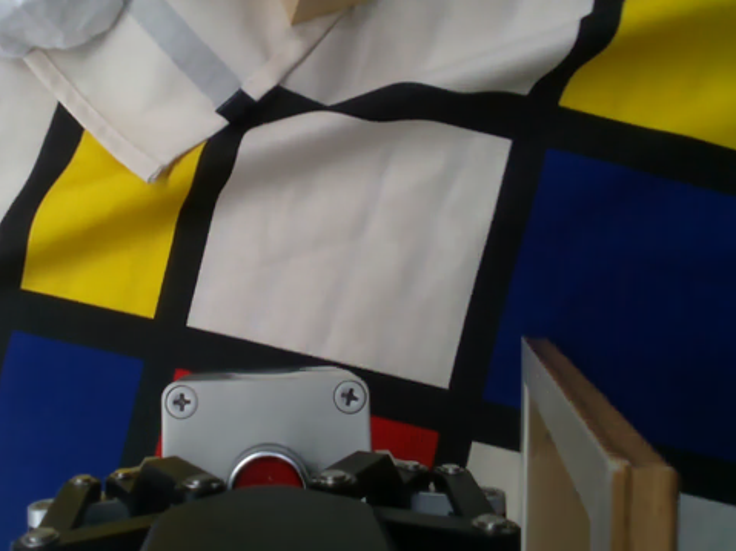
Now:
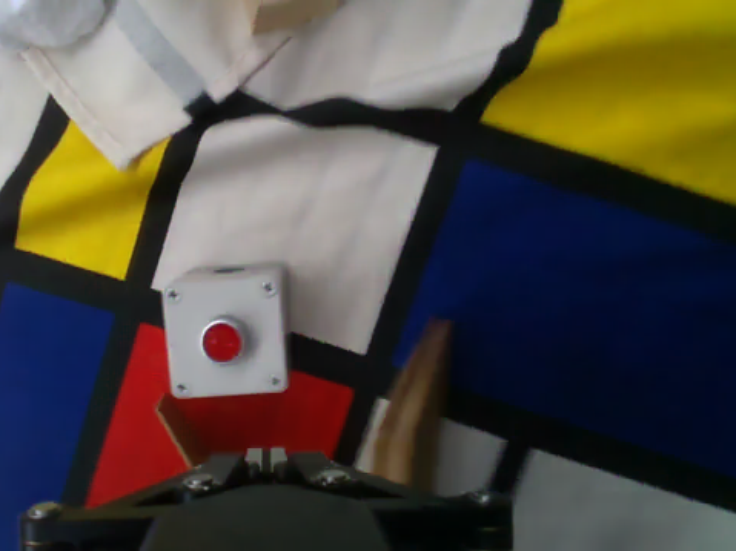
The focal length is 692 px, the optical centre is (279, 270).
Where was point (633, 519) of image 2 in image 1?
out of view
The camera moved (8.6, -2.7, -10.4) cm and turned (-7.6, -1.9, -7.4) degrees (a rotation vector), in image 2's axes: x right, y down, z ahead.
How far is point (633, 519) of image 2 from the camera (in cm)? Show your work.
Match in image 1: out of view, so can't triangulate
Depth ~ 41.1 cm
